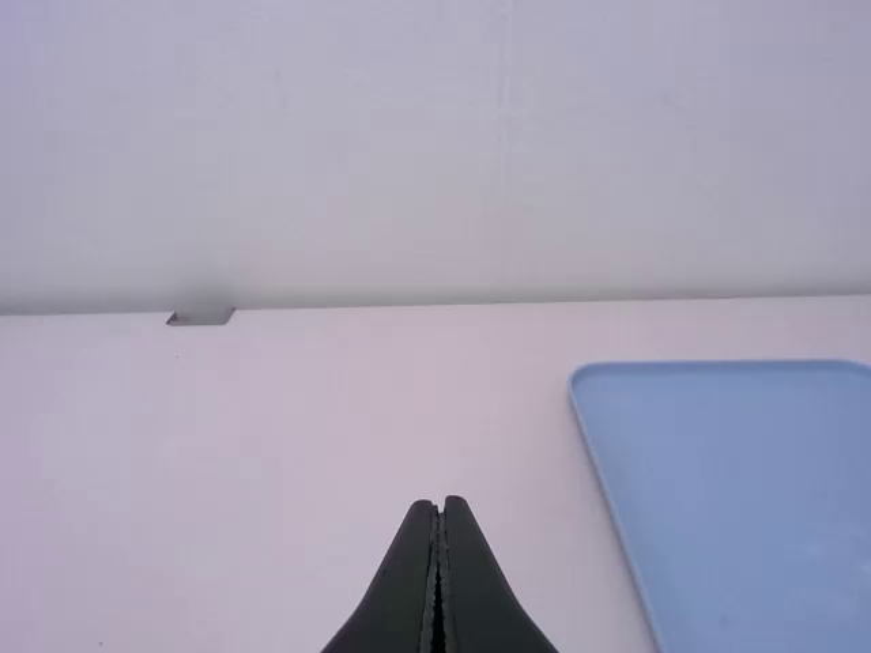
Straight-line range from the fingertips to the blue tray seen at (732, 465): 34.0cm.
